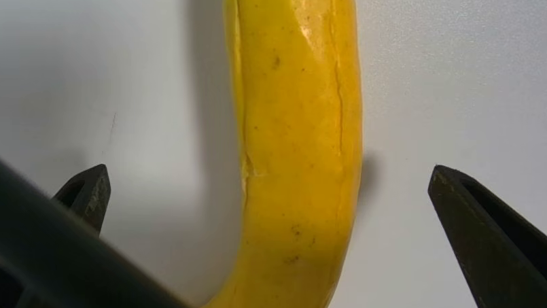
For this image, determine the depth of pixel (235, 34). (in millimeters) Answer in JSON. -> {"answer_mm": 110}
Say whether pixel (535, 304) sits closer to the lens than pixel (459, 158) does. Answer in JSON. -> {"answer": true}
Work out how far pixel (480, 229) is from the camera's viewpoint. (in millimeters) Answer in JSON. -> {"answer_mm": 102}
